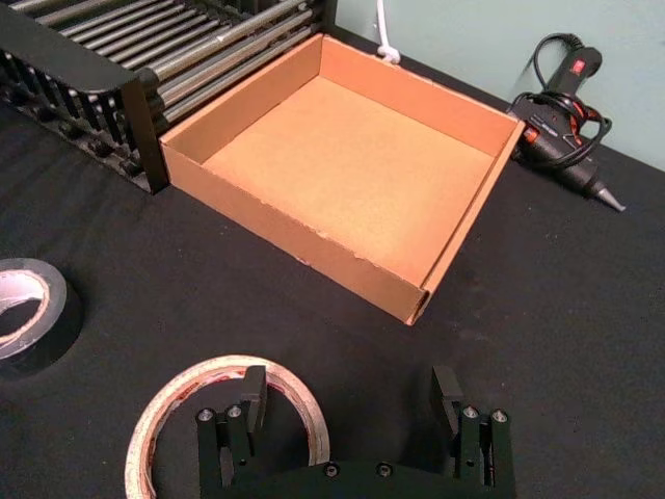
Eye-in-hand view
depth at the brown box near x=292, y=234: 25.4 cm
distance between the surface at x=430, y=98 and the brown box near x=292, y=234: 19.4 cm
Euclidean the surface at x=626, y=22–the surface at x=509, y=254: 22.6 cm
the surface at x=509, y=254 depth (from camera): 29.5 cm
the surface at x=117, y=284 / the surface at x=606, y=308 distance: 31.8 cm
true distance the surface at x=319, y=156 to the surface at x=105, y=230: 16.5 cm
